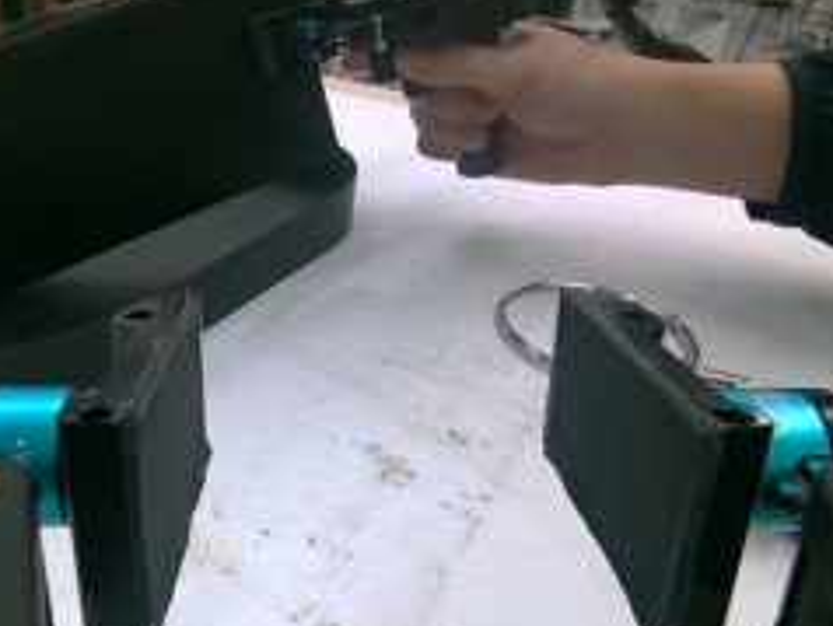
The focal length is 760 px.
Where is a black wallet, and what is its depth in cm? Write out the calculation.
Pixel: (71, 127)
Endpoints: (59, 17), (149, 233)
Apparent size = √((149 - 59)² + (233 - 17)²) = 234 px
True size ≈ 9.4 cm
Distance = focal length · true size / apparent size = 760 · 9.4 / 234 = 30.5 cm
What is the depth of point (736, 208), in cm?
48.7
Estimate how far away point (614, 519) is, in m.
0.09
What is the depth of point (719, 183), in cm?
36.5
